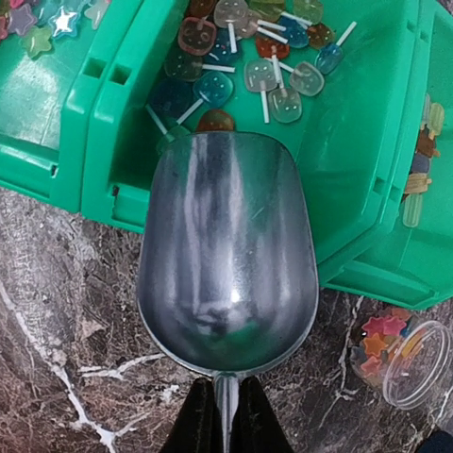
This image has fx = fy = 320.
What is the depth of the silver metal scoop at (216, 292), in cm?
10.0
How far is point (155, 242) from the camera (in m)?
0.100
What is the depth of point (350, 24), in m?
0.167
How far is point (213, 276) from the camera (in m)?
0.092
